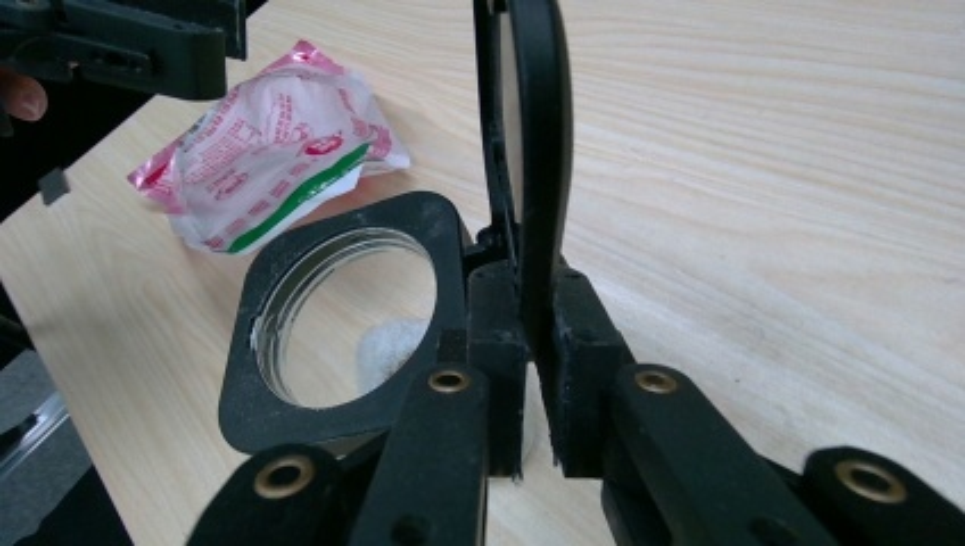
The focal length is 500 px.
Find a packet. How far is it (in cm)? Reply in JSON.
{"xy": [274, 146], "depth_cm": 26.5}
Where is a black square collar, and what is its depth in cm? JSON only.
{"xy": [256, 385], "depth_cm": 11.9}
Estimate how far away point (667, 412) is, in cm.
6.3
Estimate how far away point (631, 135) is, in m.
0.249
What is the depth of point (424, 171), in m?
0.281
